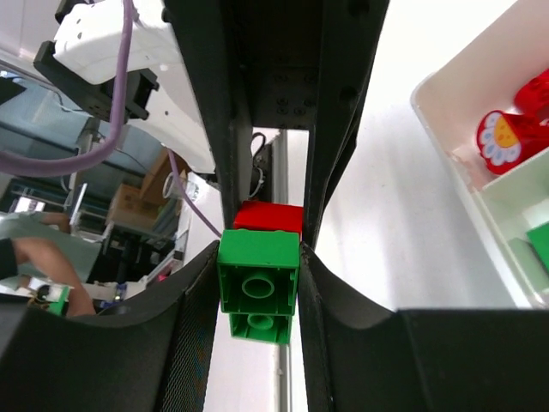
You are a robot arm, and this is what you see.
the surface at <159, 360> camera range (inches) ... 2.5
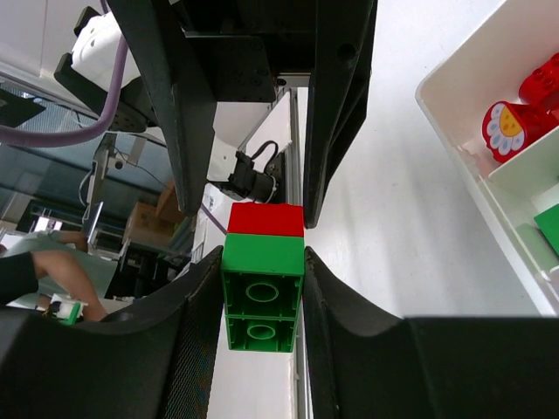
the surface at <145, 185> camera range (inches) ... 196.7
